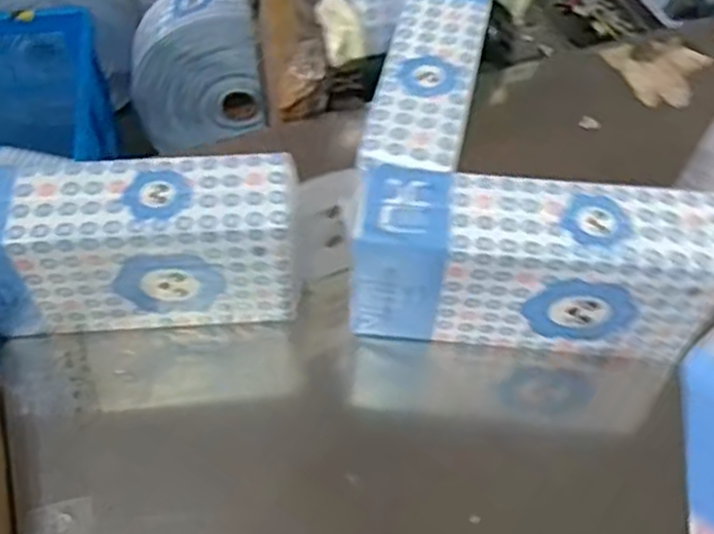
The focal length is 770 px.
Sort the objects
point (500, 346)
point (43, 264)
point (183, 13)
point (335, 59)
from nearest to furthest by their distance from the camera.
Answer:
point (43, 264), point (500, 346), point (335, 59), point (183, 13)

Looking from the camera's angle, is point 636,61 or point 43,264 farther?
point 636,61

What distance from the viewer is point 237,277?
0.72 m

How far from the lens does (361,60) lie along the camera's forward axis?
3.137 feet

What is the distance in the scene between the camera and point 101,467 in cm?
69.8

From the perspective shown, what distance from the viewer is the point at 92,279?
2.286 feet

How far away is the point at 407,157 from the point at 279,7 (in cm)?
53.6

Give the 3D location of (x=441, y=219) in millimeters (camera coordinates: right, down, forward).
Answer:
(74, -42, 672)

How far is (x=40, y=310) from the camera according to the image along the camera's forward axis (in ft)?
2.39

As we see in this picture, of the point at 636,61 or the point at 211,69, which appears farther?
the point at 211,69

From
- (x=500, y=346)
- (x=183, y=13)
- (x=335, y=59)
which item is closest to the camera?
(x=500, y=346)

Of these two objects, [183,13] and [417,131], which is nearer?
[417,131]

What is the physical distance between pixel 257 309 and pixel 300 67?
1.241ft

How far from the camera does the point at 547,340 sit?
75.8 centimetres

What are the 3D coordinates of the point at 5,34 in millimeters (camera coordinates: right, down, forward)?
(-790, -523, 1715)

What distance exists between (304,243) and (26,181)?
10.16 inches

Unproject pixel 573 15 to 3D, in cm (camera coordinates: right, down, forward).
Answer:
(61.2, -71.0, 217.6)

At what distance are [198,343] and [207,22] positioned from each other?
3.637 ft

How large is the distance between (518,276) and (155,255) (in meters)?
0.32

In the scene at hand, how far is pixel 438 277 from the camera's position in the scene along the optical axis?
2.242 ft

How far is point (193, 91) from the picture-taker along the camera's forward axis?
1772 millimetres

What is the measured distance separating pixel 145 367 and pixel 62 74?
4.103 ft

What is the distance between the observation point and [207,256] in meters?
0.69
